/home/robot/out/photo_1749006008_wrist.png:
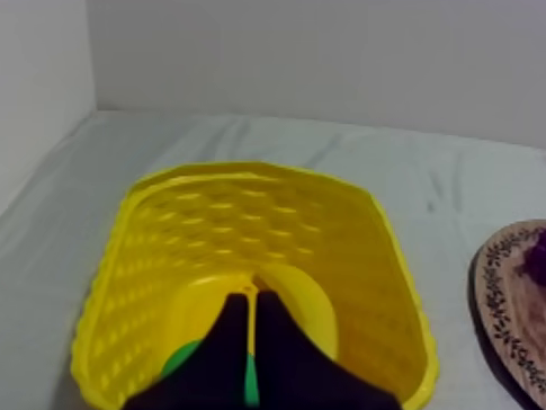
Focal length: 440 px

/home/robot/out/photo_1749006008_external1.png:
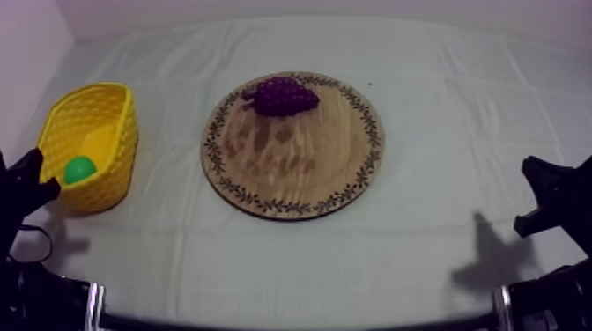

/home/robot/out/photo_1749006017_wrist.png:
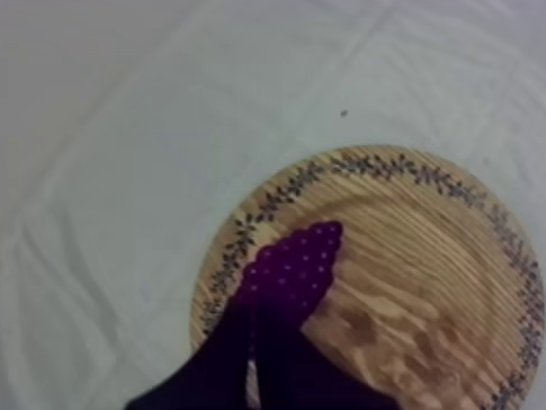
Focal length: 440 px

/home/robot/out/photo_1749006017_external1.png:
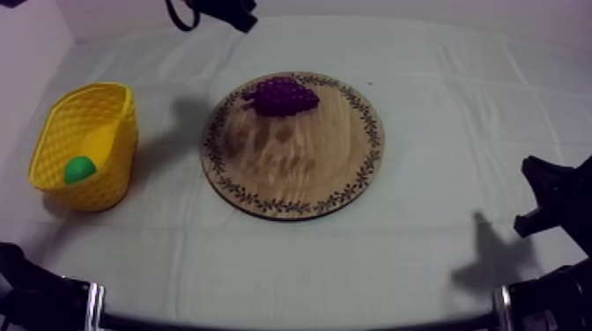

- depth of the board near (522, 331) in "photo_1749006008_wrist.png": 32.7 cm
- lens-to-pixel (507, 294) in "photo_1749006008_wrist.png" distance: 36.5 cm
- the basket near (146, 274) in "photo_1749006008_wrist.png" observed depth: 33.6 cm
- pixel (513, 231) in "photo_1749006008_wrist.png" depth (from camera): 44.1 cm
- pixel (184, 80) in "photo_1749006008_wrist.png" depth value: 69.7 cm
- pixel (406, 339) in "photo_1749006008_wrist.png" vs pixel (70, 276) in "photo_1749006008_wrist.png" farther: pixel (70, 276) in "photo_1749006008_wrist.png"
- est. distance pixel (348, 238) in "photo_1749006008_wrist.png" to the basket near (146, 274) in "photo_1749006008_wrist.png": 16.2 cm
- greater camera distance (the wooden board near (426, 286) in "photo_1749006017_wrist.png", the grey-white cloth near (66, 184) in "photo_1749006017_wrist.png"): the grey-white cloth
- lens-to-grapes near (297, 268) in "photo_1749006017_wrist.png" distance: 38.9 cm
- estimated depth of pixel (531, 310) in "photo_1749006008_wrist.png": 34.7 cm
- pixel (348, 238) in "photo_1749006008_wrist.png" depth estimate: 33.9 cm
